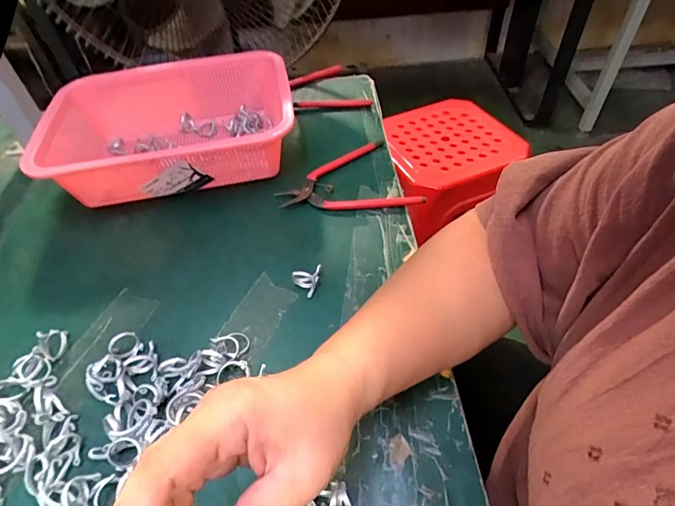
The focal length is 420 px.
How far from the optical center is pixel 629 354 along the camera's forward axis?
205 millimetres

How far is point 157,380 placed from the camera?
0.32 meters

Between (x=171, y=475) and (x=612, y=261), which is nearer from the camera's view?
(x=171, y=475)

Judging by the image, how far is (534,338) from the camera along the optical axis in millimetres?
308

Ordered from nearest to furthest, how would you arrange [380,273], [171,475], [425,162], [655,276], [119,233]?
[171,475], [655,276], [380,273], [119,233], [425,162]

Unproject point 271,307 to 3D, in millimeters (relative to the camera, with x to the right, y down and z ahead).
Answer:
(-56, 47, 361)

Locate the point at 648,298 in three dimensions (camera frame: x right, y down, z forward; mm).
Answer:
(150, 22, 205)

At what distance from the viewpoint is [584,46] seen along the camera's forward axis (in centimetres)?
201.4

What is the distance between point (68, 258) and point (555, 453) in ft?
1.44

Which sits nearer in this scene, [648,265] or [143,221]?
[648,265]

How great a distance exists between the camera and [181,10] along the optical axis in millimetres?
525

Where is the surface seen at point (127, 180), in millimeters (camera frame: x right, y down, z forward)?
(-211, -73, 427)

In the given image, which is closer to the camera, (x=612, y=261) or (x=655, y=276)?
(x=655, y=276)

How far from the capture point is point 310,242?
1.358 ft

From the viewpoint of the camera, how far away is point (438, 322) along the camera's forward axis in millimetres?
269

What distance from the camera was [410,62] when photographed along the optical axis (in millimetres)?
1933

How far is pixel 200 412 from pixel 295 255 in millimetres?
230

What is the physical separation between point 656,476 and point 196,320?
1.035 ft

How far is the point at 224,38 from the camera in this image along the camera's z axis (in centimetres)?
52.6

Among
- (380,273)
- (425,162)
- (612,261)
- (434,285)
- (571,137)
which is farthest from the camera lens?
(571,137)

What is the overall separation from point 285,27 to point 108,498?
1.689 ft

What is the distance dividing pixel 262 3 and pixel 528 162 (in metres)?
0.37

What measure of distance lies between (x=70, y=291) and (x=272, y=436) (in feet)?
0.97
